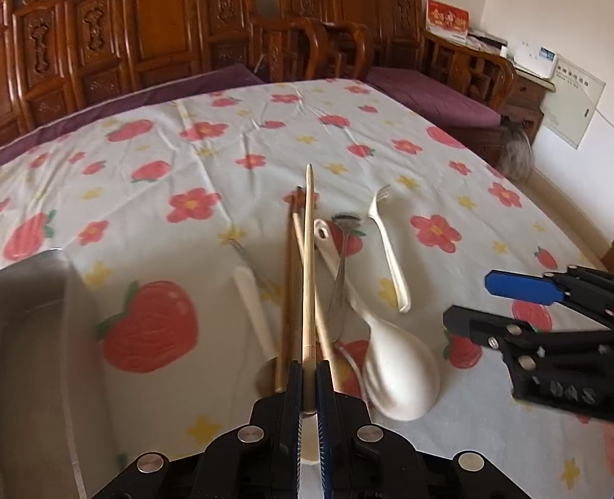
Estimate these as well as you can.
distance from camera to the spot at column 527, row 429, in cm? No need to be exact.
about 17 centimeters
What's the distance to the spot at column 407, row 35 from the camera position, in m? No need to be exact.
about 1.24 meters
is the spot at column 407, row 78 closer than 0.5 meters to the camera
no
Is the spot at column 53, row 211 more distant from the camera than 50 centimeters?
no
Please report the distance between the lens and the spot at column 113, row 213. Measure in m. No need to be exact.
about 0.30 meters
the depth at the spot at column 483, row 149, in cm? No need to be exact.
about 105 centimeters
